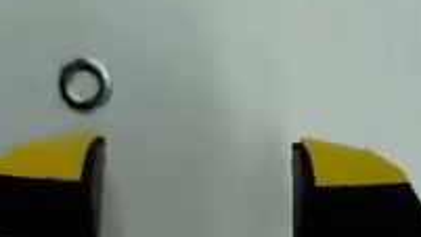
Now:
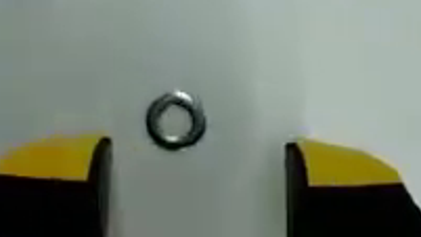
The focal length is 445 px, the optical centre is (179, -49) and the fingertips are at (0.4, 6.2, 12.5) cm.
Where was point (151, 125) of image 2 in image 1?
[64, 90]
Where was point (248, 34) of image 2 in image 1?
[150, 4]
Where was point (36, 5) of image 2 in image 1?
out of view
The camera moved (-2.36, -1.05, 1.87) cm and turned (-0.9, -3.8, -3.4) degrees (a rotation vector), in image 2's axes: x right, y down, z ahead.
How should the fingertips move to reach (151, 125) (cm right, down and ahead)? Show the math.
Match in image 1: (64, 90)
Lens distortion: too large to triangulate
Depth by eye: about 13.5 cm
Right of the camera: about -0.9 cm
Down from the camera: about 5.6 cm
From the fingertips = (right, down, depth) - fingertips = (-0.9, 5.6, 13.5) - (0.4, 6.2, 12.5) = (-1.3, -0.6, 1.0) cm
Between the fingers? maybe
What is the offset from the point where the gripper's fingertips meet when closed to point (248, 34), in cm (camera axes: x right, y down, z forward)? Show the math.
Match in image 1: (150, 4)
Lens distortion: small
Corrected for the turn = (150, 4) rotated by (0.9, 3.8, 3.4) degrees = (177, -4)
Parallax in x = 177 - 248 = -71 px
Pixels from centre = 177 - 179 = -2 px
Depth = (focal length * move right - pixels from centre * move ahead) / parallax = (445 * (-2.36) - (-2) * 1.87) / (-71) = (-1050.2 - (-3.74)) / (-71) = -1046.46 / (-71) = 14.7 cm
Right of the camera = (x - centre x) * depth / focal length = (248 - 179) * 14.7 / 445 = 2.3 cm
Down from the camera = (y - centre y) * depth / focal length = (34 - (-49)) * 14.7 / 445 = 2.7 cm
From the fingertips = (right, down, depth) - fingertips = (2.3, 2.7, 14.7) - (0.4, 6.2, 12.5) = (1.9, -3.5, 2.2) cm
Between the fingers? no
